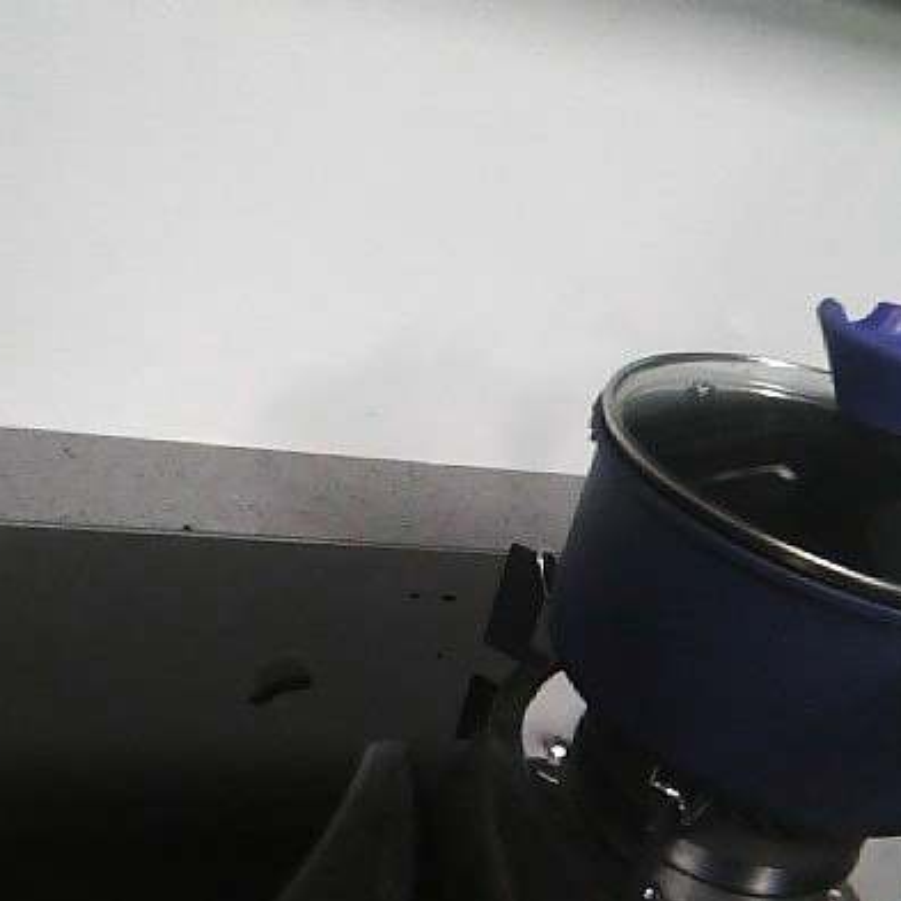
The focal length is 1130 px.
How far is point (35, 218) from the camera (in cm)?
51.7
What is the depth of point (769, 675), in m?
0.312
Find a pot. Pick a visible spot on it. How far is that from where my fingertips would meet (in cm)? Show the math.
Where the fingertips would meet: pixel (435, 826), depth ≈ 11.6 cm
Pot: pixel (828, 590), depth ≈ 29.1 cm
Ahead = object depth − fingertip depth = 29.1 − 11.6 = 17.5 cm
Right of the fingertips ≈ 10.0 cm
Down from the fingertips ≈ -1.1 cm
Distance = √(ahead² + right² + down²) = √(17.5² + 10.0² + (-1.1)²) = 20.2 cm
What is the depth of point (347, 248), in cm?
56.0
